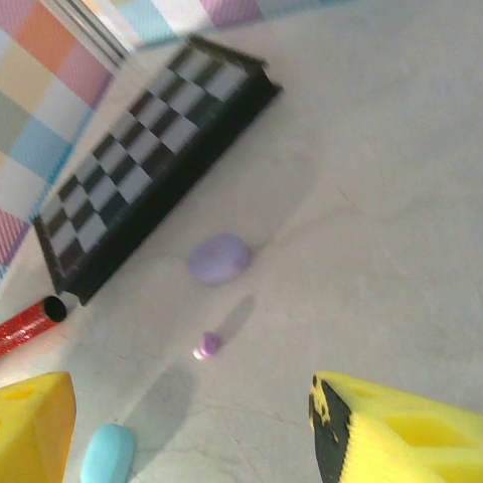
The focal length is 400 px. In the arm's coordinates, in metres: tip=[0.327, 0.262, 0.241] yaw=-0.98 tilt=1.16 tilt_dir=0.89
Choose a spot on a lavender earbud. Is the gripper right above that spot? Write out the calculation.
Lavender earbud: at (206, 345)
Where the gripper would land: (391, 467)
Gap right in the picture: about -0.122 m
Gap up in the picture: about 0.101 m
Picture right, in the arm's axes = (cos(yaw), sin(yaw)) = (cos(-0.98), sin(-0.98)) = (0.557, -0.830)
Picture up, in the arm's axes = (-sin(yaw), cos(yaw)) = (0.830, 0.557)
Move = gap right * picture right + gap up * picture up = -0.122 * (0.557, -0.830) + 0.101 * (0.830, 0.557) = (0.016, 0.158) m
Goal = tip + move = (0.327, 0.262) + (0.016, 0.158) = (0.343, 0.420) m
Length of the move = sqrt(0.016^2 + 0.158^2) = 0.159 m
Lined up (within 0.02 m)? 0.159 >= 0.02, so no
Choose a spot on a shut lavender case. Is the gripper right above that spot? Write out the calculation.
Shut lavender case: at (219, 258)
Where the gripper would land: (391, 467)
Gap right in the picture: about -0.094 m
Gap up in the picture: about 0.172 m
Picture right, in the arm's axes = (cos(yaw), sin(yaw)) = (cos(-0.98), sin(-0.98)) = (0.557, -0.830)
Picture up, in the arm's axes = (-sin(yaw), cos(yaw)) = (0.830, 0.557)
Move = gap right * picture right + gap up * picture up = -0.094 * (0.557, -0.830) + 0.172 * (0.830, 0.557) = (0.090, 0.174) m
Goal = tip + move = (0.327, 0.262) + (0.090, 0.174) = (0.417, 0.436) m
Length of the move = sqrt(0.090^2 + 0.174^2) = 0.196 m
Lined up (within 0.02 m)? 0.196 >= 0.02, so no
